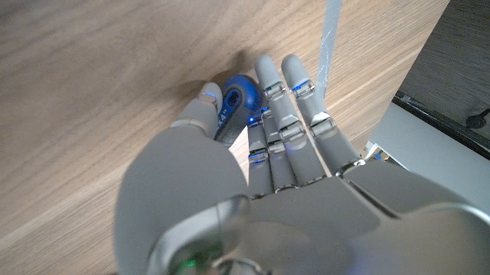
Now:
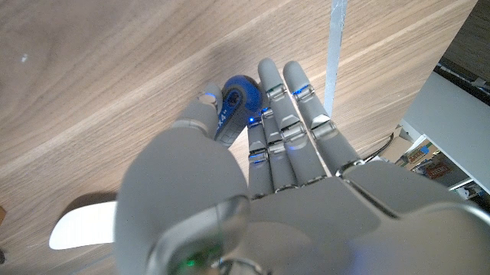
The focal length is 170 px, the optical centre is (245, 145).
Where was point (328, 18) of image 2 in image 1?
[314, 79]
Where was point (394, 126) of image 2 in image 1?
[362, 148]
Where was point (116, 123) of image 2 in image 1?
[83, 211]
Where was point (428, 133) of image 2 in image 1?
[378, 142]
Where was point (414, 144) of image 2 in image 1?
[369, 153]
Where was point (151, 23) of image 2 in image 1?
[137, 104]
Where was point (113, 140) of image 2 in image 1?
[77, 229]
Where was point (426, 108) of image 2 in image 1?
hidden
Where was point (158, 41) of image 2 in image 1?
[144, 120]
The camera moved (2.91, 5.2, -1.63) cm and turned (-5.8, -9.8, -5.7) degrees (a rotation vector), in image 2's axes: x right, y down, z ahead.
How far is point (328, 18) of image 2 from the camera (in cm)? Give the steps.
Same point in image 1: (314, 79)
Lens distortion: small, but non-square pixels can throw off triangulation
Depth ≈ 19.6 cm
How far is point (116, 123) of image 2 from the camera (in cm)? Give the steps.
Same point in image 1: (83, 211)
Lens distortion: small, but non-square pixels can throw off triangulation
Depth ≈ 21.3 cm
